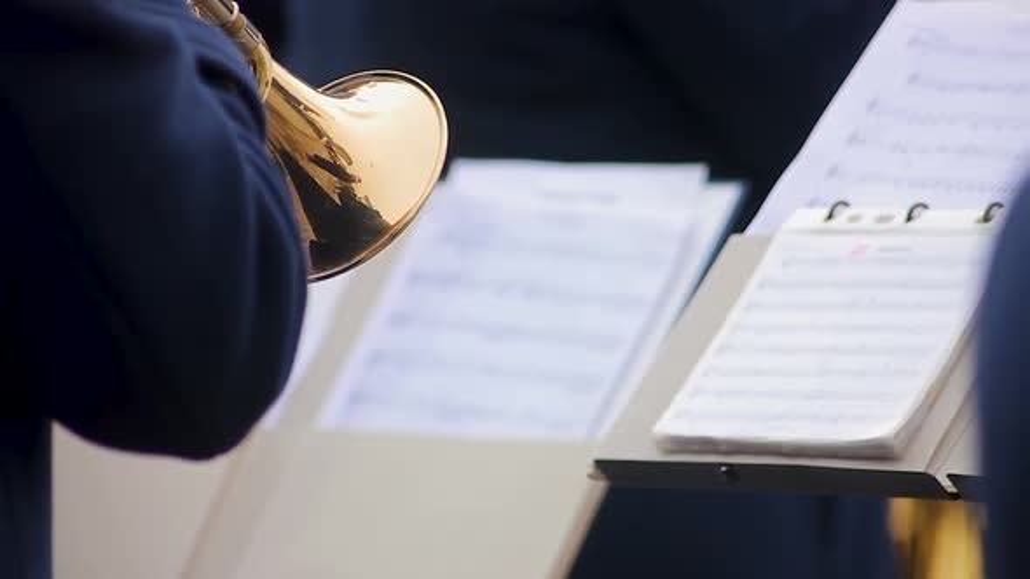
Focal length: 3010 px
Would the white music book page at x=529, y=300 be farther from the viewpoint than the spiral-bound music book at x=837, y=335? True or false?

true

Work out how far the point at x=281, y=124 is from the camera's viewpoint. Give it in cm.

163.2

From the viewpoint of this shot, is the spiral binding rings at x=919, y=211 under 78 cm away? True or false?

false

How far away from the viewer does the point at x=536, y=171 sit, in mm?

2366

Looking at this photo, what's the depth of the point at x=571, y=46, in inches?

92.1

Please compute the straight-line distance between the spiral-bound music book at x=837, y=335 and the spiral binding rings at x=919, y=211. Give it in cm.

10.0

